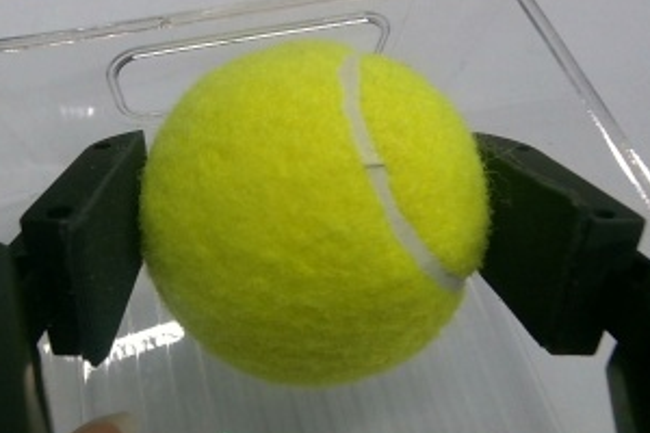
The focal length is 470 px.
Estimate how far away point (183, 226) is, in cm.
7.0
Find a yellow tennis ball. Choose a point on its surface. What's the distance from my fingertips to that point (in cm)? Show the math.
Where the fingertips would meet: at (296, 185), depth ≈ 10.8 cm
Yellow tennis ball: at (315, 204), depth ≈ 6.2 cm
Ahead = object depth - fingertip depth = 6.2 - 10.8 = -4.6 cm
Right of the fingertips ≈ 0.1 cm
Down from the fingertips ≈ 0.4 cm
Straight-line distance = √(ahead² + right² + down²) = √((-4.6)² + 0.1² + 0.4²) = 4.6 cm
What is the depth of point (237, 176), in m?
0.065
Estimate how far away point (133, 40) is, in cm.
12.7
